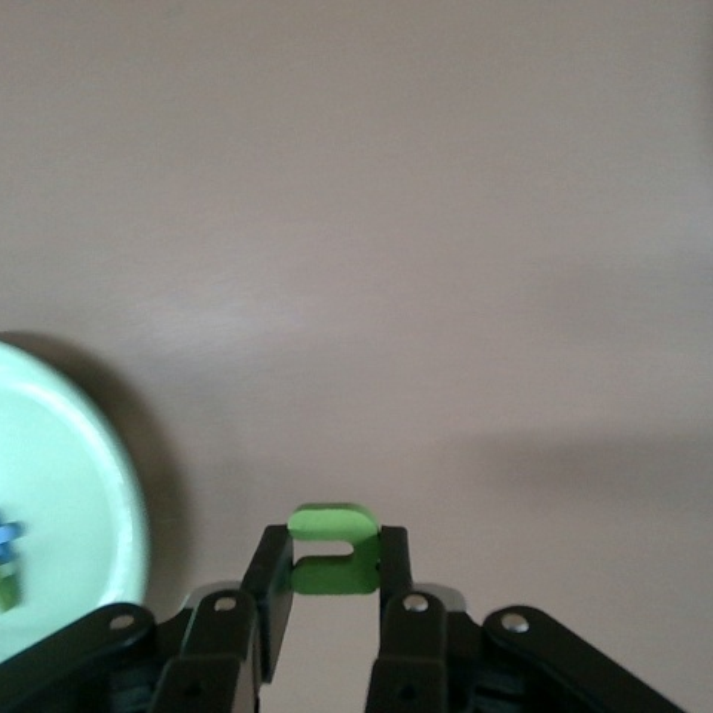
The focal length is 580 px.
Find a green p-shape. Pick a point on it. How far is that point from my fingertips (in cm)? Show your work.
Where the fingertips would meet: pixel (334, 580), depth ≈ 16.4 cm
Green p-shape: pixel (351, 523), depth ≈ 15.8 cm
Ahead = object depth - fingertip depth = 15.8 - 16.4 = -0.6 cm
Right of the fingertips ≈ 0.5 cm
Down from the fingertips ≈ -1.8 cm
Straight-line distance = √(ahead² + right² + down²) = √((-0.6)² + 0.5² + (-1.8)²) = 2.0 cm
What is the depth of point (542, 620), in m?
0.111
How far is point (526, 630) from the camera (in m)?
0.106
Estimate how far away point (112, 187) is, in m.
0.279
